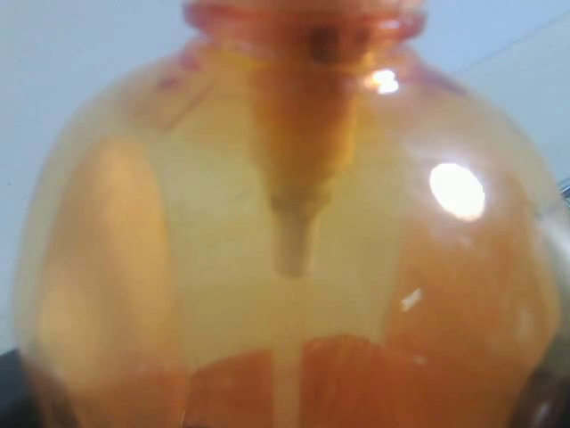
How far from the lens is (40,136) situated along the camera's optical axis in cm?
35.6

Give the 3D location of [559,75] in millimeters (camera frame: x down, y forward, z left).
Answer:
(-104, 386, -241)

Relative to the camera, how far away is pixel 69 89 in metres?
0.344

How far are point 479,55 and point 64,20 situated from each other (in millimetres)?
369

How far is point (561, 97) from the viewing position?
368 millimetres

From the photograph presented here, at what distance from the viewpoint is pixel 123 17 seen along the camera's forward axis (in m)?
0.330

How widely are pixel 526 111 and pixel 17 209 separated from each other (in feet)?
1.453

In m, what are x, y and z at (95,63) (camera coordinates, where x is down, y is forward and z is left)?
(-0.100, 0.340, 0.144)

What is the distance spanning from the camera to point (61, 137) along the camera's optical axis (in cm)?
35.8

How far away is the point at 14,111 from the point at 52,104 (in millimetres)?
27

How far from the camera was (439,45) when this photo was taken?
419 millimetres

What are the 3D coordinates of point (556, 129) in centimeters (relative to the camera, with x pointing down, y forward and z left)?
(-5.1, 35.1, -21.6)

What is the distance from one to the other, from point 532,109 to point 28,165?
0.423 meters

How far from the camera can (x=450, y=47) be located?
423mm

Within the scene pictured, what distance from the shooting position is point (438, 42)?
1.370ft
